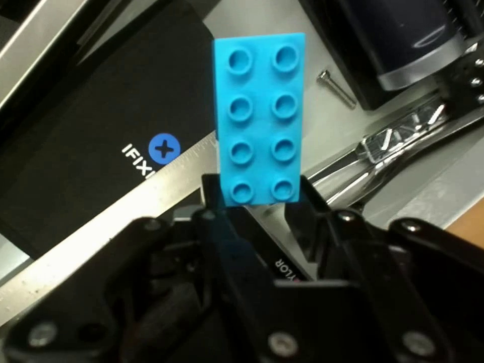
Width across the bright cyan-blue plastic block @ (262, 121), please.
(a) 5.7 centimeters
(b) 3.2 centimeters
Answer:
b
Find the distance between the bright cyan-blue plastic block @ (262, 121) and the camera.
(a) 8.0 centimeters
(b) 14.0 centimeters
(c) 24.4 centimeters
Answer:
b
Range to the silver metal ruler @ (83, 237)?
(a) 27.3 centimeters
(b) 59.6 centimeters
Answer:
a
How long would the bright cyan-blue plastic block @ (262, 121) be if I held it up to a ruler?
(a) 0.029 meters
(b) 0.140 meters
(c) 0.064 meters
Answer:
c
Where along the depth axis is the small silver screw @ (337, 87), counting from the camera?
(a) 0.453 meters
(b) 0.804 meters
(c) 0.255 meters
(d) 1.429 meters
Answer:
c
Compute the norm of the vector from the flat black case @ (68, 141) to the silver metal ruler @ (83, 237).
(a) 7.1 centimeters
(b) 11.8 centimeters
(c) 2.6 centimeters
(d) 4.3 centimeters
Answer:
a
